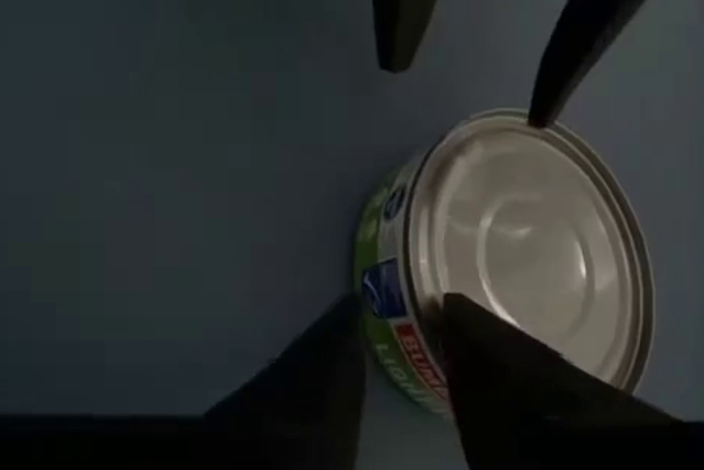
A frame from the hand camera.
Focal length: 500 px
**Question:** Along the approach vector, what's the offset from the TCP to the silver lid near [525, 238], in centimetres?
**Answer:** 2.1 cm.

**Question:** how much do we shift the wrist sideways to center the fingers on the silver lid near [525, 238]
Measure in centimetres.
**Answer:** 3.3 cm right.

